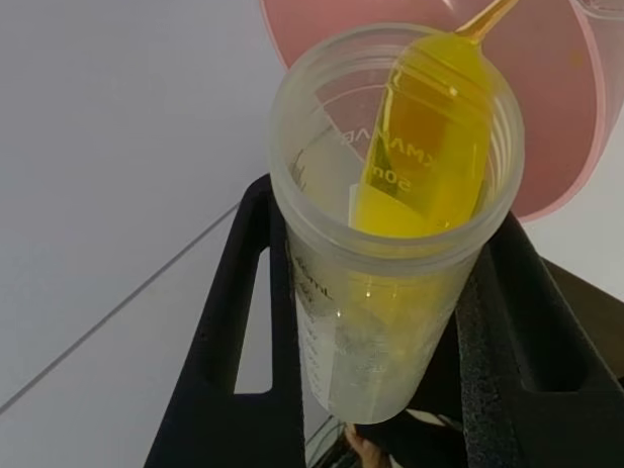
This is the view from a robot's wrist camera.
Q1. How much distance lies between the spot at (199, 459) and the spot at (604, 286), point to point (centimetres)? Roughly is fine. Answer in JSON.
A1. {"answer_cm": 34}

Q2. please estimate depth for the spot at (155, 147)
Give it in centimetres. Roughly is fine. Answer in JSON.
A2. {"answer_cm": 35}

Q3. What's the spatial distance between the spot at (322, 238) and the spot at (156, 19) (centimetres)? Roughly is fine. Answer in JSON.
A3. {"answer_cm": 25}

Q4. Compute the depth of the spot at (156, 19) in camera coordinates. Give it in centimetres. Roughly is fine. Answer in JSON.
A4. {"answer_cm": 31}

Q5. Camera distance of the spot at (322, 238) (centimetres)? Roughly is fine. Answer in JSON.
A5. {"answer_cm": 9}

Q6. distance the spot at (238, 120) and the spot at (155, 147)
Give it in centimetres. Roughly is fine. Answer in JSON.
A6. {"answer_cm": 6}

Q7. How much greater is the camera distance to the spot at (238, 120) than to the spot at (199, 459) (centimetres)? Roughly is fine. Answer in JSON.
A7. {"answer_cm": 32}

